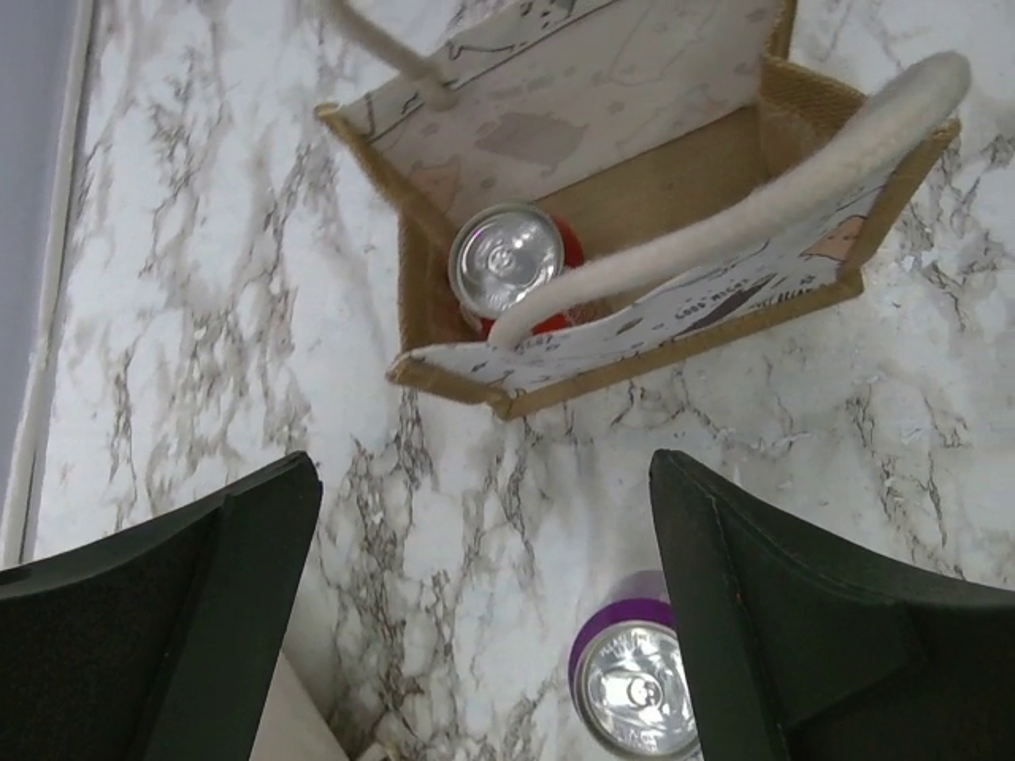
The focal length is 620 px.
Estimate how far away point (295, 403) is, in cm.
43.6
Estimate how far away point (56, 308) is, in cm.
51.9
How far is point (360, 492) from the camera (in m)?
0.41
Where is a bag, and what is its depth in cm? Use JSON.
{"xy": [727, 186], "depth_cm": 36.6}
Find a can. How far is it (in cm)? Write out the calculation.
Position in the image: (513, 246)
Opposite edges: (455, 295), (557, 217)
Size in pixels = √((557 - 455)² + (295 - 217)²) = 128 px
Physical size ≈ 5.7 cm
Distance from the camera = focal length × physical size / size in pixels = 620 × 5.7 / 128 = 27.6 cm
